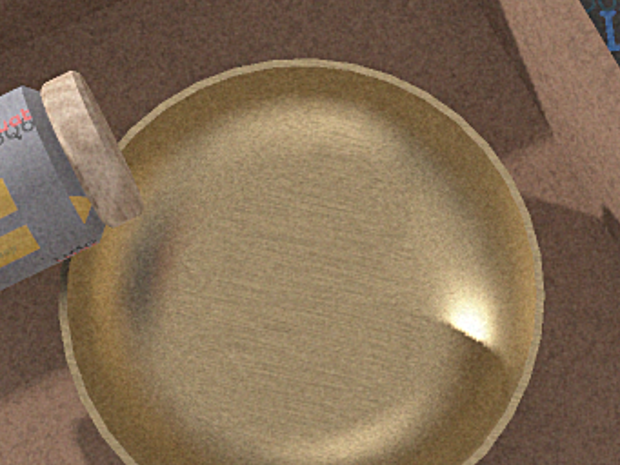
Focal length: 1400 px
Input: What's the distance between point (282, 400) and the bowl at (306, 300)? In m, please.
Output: 0.041 m
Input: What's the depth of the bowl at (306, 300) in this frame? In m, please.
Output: 0.567 m
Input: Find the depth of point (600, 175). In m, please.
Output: 0.553 m
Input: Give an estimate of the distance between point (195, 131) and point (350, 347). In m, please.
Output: 0.106 m
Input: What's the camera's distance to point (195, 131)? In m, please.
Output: 0.560 m
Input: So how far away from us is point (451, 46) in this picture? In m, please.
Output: 0.597 m
